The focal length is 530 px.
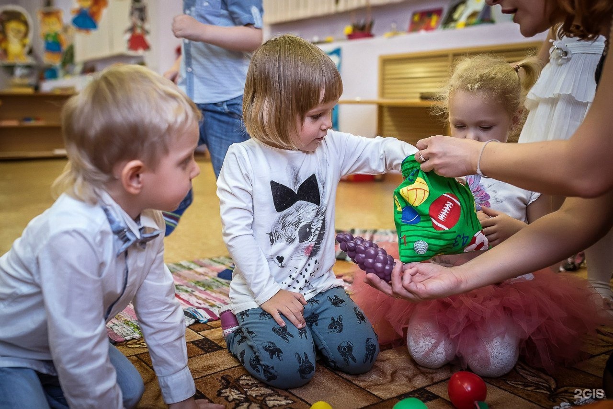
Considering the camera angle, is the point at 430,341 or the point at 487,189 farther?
the point at 487,189

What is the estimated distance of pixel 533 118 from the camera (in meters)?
1.50

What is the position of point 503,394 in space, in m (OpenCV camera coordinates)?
(0.37, 0.36, 1.01)

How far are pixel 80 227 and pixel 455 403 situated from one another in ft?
2.28

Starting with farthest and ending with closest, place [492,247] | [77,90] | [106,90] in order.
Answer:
[77,90], [492,247], [106,90]

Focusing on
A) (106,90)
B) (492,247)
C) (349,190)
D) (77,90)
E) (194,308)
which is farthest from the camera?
(77,90)

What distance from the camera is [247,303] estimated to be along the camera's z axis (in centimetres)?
117

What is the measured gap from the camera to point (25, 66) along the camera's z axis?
23.1 feet

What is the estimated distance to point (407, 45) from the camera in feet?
12.5

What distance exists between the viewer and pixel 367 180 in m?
4.11

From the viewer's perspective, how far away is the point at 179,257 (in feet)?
6.84

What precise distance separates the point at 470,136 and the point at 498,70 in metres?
0.17

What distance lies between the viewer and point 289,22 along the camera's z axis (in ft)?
16.8

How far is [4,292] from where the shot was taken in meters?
0.81

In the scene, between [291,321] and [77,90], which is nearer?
[291,321]

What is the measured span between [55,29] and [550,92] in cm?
762

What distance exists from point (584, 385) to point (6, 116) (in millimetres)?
6286

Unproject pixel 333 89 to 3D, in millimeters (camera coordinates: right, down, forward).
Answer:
(58, -246, 1147)

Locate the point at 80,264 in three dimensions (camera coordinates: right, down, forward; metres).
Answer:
(-0.32, 0.08, 0.75)

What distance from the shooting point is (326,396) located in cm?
102

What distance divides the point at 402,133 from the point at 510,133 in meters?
2.60

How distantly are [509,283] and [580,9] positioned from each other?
569mm

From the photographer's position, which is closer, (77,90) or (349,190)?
(349,190)
